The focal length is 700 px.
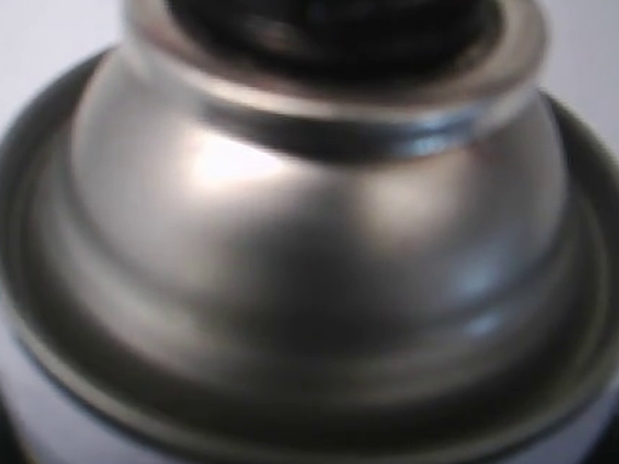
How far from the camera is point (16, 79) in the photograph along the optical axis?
186 millimetres

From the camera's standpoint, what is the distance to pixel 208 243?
66 millimetres

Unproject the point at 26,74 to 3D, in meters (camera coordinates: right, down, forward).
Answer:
(-0.077, -0.043, 0.185)

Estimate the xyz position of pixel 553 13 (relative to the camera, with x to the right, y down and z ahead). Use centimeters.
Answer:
(5.4, -4.8, 15.5)

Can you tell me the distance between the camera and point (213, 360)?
67 millimetres

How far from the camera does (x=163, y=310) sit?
0.067 m

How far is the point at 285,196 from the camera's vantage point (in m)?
0.065

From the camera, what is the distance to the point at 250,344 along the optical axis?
0.217 ft

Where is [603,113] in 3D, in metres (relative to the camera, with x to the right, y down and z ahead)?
(0.066, -0.027, 0.161)

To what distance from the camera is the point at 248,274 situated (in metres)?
0.065

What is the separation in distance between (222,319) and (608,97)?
0.125 meters

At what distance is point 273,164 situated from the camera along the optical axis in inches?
2.54

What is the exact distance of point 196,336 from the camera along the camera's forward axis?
2.63 inches
